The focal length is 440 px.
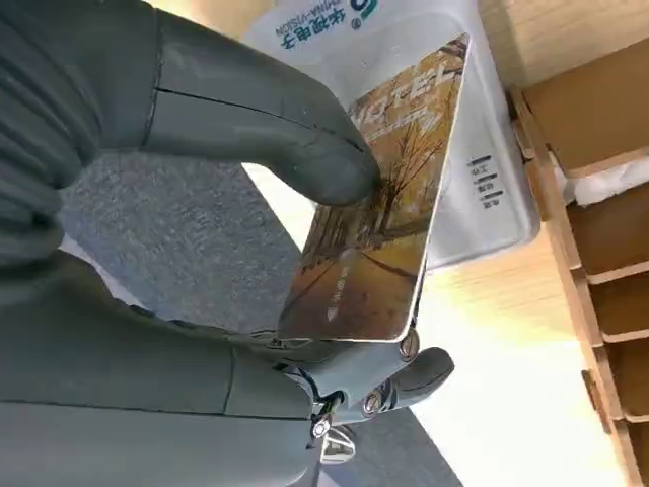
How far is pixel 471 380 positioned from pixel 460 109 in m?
0.199

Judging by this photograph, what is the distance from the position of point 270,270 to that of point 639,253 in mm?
1236

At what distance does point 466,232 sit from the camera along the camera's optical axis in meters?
0.182

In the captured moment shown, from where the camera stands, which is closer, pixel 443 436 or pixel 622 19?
pixel 622 19

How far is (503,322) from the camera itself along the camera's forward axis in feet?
0.817

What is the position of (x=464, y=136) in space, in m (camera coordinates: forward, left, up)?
(0.157, -0.052, 0.039)

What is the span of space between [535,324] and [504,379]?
0.054 meters

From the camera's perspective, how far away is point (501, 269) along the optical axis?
0.747 ft

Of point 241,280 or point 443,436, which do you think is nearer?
point 443,436

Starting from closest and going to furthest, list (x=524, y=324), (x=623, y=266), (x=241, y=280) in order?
(x=623, y=266), (x=524, y=324), (x=241, y=280)

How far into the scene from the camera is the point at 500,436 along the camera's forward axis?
318 millimetres

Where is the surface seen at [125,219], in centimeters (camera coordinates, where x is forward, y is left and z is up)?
(130.1, 56.5, 6.8)

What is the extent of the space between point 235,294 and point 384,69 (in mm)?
1317

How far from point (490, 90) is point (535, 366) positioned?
0.194 m

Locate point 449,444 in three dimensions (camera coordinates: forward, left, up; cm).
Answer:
(33.5, -9.9, -15.8)

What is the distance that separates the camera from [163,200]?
4.052ft

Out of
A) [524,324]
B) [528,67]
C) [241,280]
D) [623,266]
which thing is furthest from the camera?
[241,280]

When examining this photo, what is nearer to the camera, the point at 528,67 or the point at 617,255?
the point at 617,255

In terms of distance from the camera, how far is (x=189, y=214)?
125.1cm

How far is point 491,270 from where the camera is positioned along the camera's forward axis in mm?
229

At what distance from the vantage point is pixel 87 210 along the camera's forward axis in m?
1.307

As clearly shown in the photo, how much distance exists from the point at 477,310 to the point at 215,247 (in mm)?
1133

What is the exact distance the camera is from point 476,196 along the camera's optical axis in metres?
0.171
